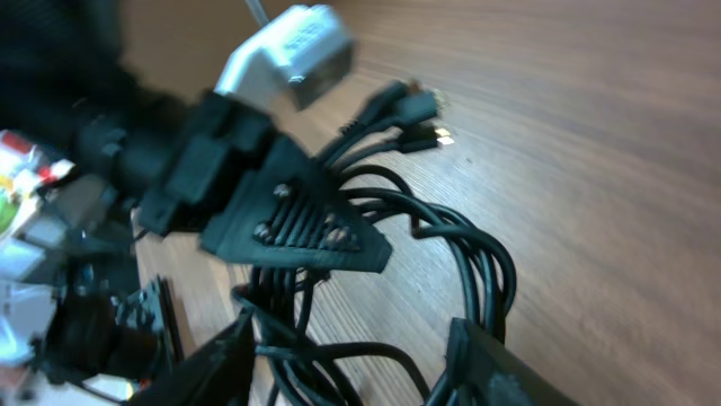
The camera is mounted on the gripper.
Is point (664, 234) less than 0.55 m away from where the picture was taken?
Yes
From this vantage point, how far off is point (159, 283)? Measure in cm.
Approx. 57.1 cm
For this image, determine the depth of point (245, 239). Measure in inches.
Approx. 6.6 in
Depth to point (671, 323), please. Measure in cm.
Approx. 24.6 cm
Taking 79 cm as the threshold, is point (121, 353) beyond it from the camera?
No
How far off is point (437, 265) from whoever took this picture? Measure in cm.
Approx. 35.8 cm
